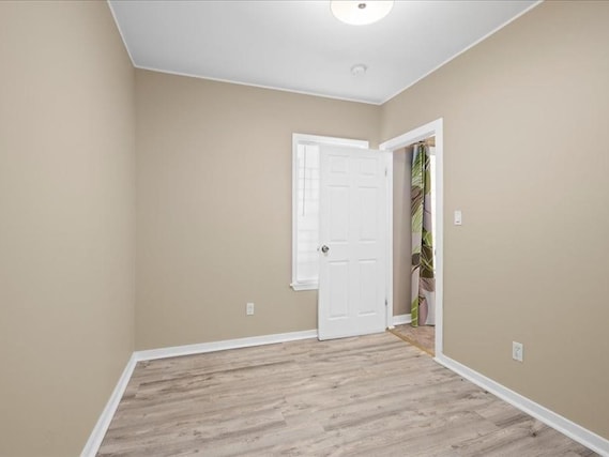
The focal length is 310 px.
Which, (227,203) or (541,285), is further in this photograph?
(227,203)

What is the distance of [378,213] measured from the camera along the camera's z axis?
357 centimetres

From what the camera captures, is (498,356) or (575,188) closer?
(575,188)

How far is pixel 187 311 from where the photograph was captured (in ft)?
9.96

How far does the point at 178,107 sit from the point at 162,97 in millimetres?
157

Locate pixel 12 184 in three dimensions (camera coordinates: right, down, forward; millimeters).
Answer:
(-928, -140, 1017)

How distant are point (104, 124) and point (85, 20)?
558mm

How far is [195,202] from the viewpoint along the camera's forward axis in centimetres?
305

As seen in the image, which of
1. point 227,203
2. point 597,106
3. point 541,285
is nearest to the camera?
point 597,106

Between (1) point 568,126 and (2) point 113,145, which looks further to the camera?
(2) point 113,145

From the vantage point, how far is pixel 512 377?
213cm

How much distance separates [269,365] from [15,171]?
2.32m

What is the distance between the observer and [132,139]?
2.79 meters

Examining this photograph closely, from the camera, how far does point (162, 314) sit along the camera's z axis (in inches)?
117

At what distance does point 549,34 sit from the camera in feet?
6.22

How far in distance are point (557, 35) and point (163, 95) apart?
311 cm

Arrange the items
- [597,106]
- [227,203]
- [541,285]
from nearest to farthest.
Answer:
[597,106], [541,285], [227,203]

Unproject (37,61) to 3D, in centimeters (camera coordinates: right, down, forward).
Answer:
(-98, -62, 118)

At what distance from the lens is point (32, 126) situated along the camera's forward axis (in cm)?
114

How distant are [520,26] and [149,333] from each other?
3.88m

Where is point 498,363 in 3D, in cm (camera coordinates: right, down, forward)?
(144, 100, 224)

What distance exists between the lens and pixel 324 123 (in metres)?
3.50

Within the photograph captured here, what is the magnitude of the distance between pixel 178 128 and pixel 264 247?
1.43 metres
